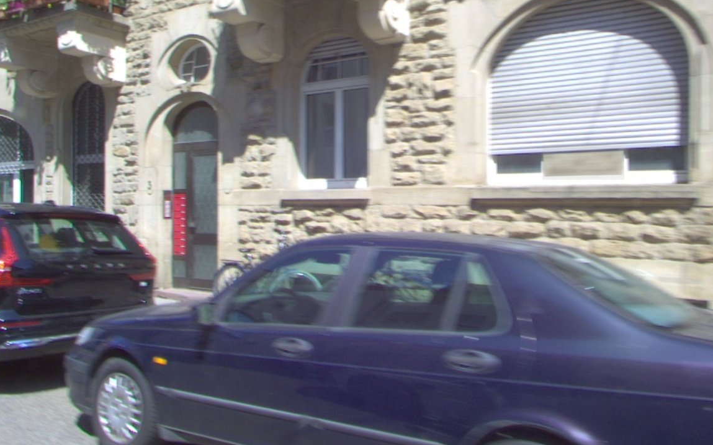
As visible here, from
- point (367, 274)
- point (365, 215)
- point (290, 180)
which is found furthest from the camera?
point (290, 180)

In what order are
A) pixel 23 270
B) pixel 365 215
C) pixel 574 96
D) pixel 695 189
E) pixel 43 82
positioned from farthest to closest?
pixel 43 82 > pixel 365 215 > pixel 574 96 > pixel 695 189 > pixel 23 270

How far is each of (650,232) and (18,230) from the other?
5.83 meters

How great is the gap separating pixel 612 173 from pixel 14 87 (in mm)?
11738

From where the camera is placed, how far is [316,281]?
3306 millimetres

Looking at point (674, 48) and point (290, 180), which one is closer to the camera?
point (674, 48)

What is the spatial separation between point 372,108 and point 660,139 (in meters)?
3.48

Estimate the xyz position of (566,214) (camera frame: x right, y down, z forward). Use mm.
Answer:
(2264, -89, 6424)

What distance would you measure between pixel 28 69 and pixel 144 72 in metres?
2.64

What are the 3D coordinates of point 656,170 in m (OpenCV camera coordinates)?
(3.15, -0.53, 6.20)

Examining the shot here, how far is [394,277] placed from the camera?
3161 millimetres

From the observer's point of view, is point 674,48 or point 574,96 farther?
point 574,96

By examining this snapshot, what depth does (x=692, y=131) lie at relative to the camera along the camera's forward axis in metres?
5.94

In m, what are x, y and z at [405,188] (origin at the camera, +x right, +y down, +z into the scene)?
(0.62, -0.41, 7.56)

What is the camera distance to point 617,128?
634 centimetres

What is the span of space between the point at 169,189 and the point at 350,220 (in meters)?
3.83

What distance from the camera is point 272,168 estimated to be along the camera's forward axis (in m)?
8.84

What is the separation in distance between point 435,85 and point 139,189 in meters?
5.73

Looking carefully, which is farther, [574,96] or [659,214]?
[574,96]

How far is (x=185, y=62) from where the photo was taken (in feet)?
34.0

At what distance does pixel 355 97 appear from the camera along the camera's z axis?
352 inches

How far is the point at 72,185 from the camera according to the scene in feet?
39.4

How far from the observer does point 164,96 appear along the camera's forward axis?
10150 millimetres
